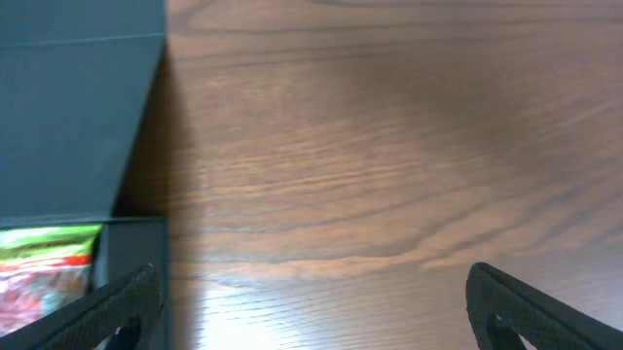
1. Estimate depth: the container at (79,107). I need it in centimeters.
24.4 centimeters, roughly.
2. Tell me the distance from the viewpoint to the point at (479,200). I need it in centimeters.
26.9 centimeters or so.
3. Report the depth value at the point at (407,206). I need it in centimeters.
I'd say 27.0 centimeters.
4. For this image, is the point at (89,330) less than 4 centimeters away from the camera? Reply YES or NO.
NO.
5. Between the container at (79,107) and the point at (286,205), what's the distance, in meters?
It's about 0.181 meters.
